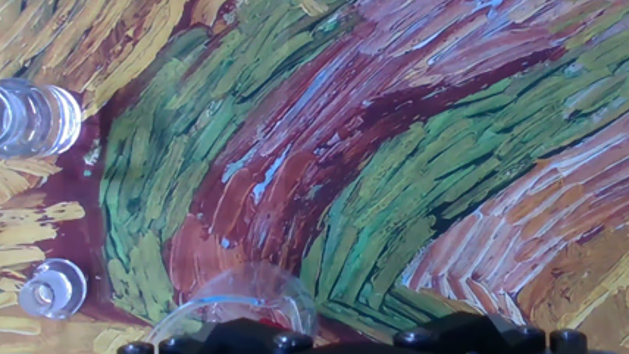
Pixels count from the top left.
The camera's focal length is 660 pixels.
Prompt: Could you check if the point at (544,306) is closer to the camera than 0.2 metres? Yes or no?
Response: no

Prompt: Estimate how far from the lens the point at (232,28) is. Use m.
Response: 0.425

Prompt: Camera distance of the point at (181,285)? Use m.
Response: 0.436

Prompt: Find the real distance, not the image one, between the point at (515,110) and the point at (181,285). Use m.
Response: 0.241

